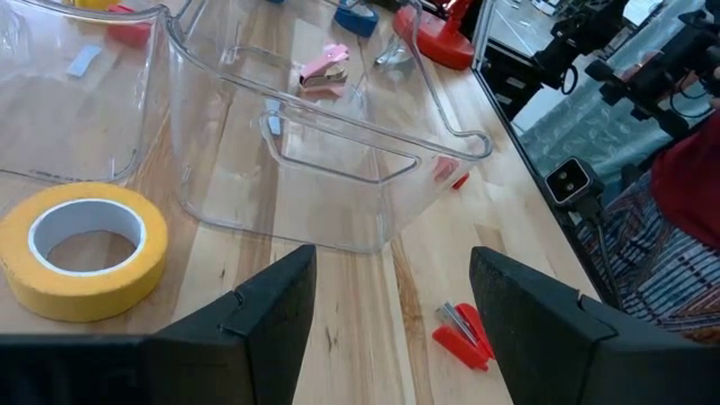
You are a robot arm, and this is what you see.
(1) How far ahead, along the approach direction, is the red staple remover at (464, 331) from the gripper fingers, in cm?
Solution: Approx. 10.5 cm.
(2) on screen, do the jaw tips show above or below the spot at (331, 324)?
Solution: The jaw tips appear above the spot at (331, 324) in the shot.
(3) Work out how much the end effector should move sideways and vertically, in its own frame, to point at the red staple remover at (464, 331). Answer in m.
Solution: It's 0.057 m right and 0.107 m down.
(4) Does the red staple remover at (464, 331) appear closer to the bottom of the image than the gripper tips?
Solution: Yes.
